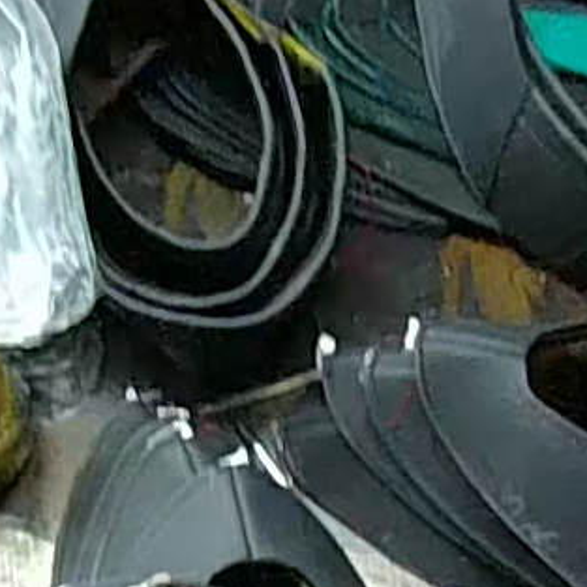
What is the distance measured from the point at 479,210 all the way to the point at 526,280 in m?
0.047

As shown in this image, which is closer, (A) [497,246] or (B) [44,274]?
(B) [44,274]

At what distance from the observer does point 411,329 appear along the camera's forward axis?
19.55 inches

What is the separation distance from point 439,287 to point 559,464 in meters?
0.174

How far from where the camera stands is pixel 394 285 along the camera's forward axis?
24.24 inches

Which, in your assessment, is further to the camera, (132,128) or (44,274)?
(132,128)

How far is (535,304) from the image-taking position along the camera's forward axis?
606 mm

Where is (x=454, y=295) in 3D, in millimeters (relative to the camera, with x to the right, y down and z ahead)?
(88, 1, 608)

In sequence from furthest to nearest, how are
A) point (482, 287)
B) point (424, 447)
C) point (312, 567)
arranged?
1. point (482, 287)
2. point (424, 447)
3. point (312, 567)

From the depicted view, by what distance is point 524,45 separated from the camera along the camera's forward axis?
58.6 cm

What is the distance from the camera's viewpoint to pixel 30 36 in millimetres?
514

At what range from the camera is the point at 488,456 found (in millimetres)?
476

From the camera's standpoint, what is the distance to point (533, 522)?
468 millimetres

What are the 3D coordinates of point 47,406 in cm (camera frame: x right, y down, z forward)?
(-12.7, 5.8, 55.9)

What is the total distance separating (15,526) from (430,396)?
0.676 ft

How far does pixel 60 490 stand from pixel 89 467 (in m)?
0.025

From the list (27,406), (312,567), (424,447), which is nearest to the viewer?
(312,567)

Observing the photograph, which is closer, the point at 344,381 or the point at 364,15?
the point at 344,381

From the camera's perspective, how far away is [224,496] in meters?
0.465

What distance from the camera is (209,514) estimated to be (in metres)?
0.461

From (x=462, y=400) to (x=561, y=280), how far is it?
0.532ft

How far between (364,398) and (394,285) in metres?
0.119

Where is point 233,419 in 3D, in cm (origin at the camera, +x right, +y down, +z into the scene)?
(-3.1, 6.5, 56.5)
